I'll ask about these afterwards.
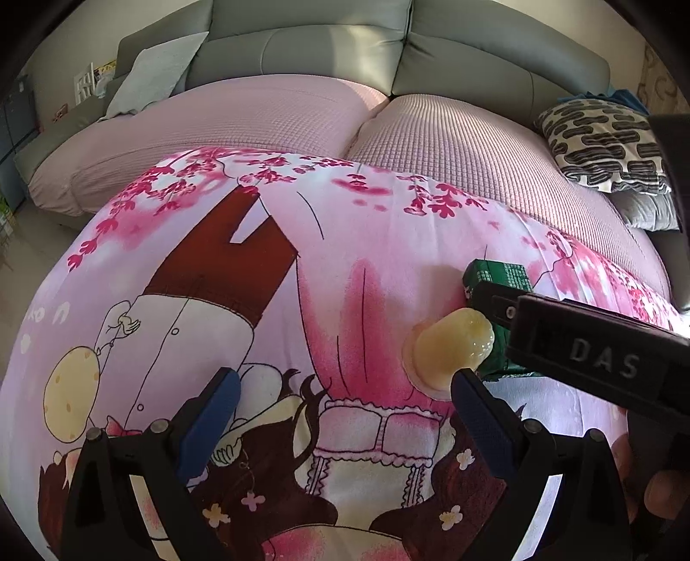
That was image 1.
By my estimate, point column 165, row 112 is 40.8 centimetres from the camera.
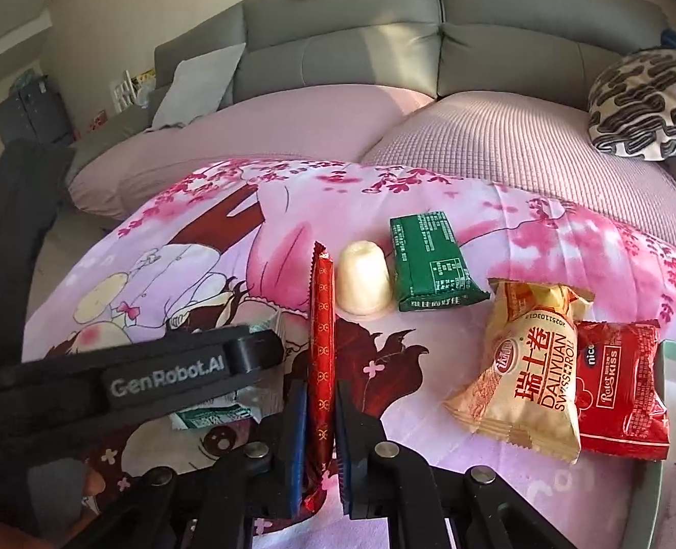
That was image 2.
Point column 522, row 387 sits 10.3 centimetres from the camera.
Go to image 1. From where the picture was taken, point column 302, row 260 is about 15.2 centimetres away.
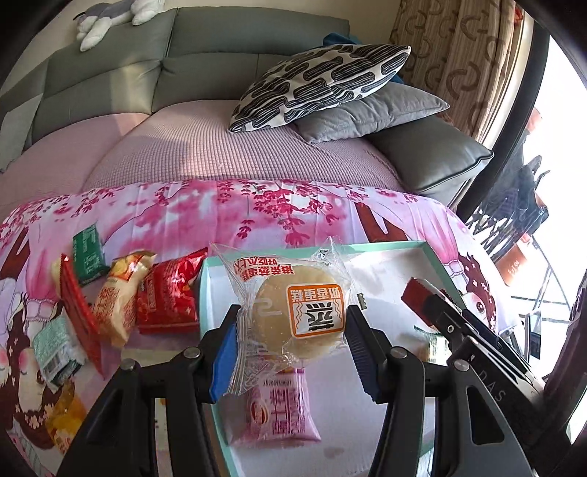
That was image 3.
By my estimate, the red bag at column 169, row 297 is 15.6 centimetres from the camera.
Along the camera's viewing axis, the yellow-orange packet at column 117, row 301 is 14.2 centimetres out.
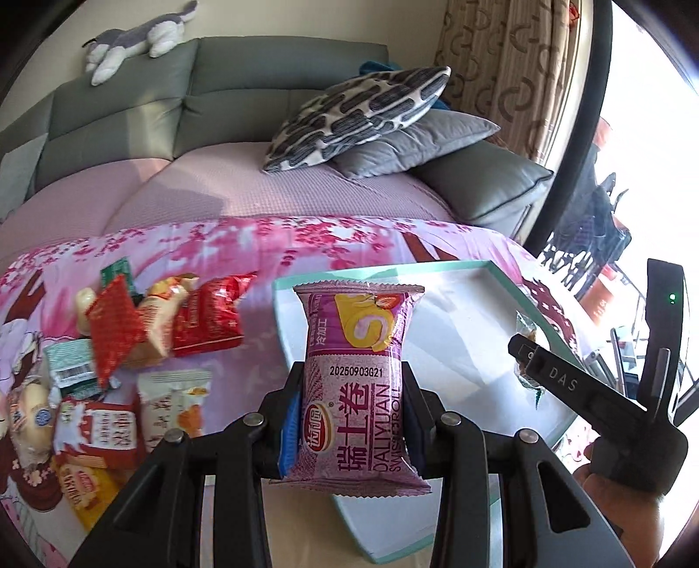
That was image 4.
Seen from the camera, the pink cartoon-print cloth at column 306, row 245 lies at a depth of 32.9 centimetres.
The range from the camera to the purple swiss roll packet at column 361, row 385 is 9.4 centimetres.
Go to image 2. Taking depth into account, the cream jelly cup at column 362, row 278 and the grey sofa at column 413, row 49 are 85.1 centimetres apart.
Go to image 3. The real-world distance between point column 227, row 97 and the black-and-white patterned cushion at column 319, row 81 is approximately 49.3 centimetres.
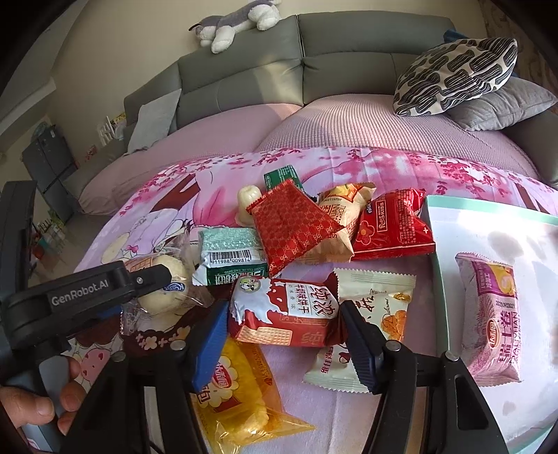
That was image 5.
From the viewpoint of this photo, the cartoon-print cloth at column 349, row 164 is 28.2 centimetres away.
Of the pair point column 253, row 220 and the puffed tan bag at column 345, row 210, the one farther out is point column 253, row 220.
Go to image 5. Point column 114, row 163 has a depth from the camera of 101.7 centimetres.
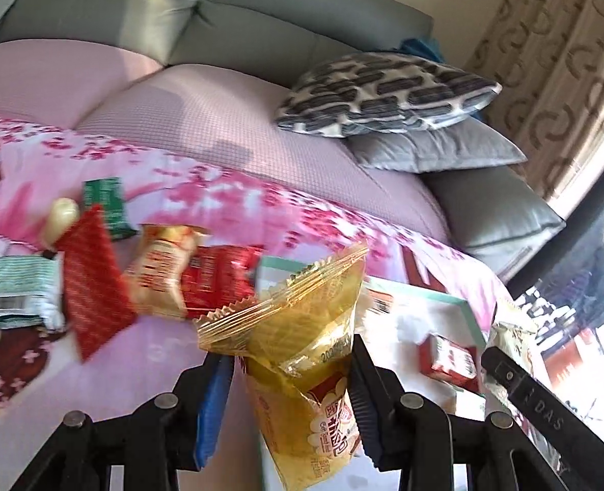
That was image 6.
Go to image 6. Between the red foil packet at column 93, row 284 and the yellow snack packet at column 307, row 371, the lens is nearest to the yellow snack packet.
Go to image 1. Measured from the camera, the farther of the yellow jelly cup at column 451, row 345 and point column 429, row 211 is point column 429, row 211.
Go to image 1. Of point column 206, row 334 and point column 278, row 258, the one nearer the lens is point column 206, row 334.
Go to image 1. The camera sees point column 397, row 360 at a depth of 12.8 centimetres.
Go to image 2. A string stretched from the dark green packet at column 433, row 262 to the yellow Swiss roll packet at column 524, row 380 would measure 9.4 centimetres.
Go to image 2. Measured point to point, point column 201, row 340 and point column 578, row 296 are 17.7 centimetres apart.
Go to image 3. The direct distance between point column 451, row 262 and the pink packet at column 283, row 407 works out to 34.4 centimetres.
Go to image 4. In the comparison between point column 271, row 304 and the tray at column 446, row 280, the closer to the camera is point column 271, row 304.
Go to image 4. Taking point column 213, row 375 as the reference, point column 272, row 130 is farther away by 55.6 centimetres.
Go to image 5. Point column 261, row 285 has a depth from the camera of 12.0 centimetres.
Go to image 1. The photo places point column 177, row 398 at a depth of 9.9 centimetres.
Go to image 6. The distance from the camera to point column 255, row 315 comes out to 10.3 centimetres.
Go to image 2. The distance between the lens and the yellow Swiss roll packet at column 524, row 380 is 10.3 centimetres.
